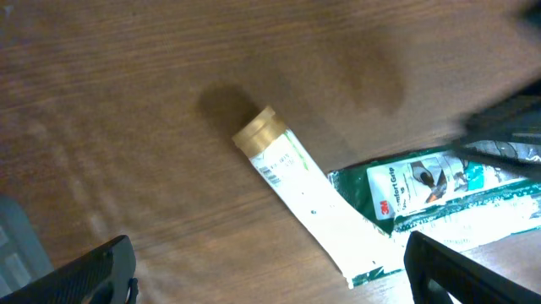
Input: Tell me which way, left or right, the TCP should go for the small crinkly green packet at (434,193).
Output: right
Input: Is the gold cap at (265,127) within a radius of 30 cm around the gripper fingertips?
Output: yes
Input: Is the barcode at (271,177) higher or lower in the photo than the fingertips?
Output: higher
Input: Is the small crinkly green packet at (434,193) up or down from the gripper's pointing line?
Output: down
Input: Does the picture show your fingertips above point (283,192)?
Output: no
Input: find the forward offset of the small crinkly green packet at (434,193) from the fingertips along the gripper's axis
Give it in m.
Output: 0.192 m
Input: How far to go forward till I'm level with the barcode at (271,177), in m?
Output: 0.146 m
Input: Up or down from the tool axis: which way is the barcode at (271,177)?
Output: down
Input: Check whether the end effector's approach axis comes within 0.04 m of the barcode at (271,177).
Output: no
